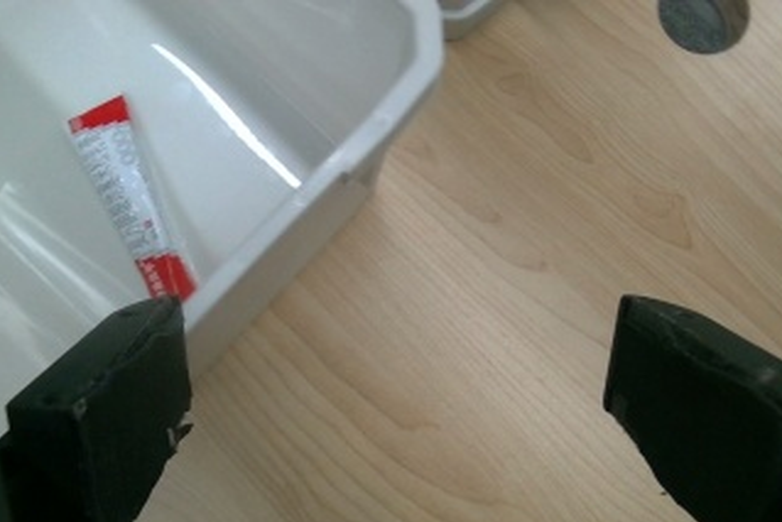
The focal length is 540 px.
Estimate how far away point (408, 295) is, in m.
0.26
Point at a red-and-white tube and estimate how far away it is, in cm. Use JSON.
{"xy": [101, 128], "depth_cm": 26.1}
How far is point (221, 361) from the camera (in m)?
0.26
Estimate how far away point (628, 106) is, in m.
0.28
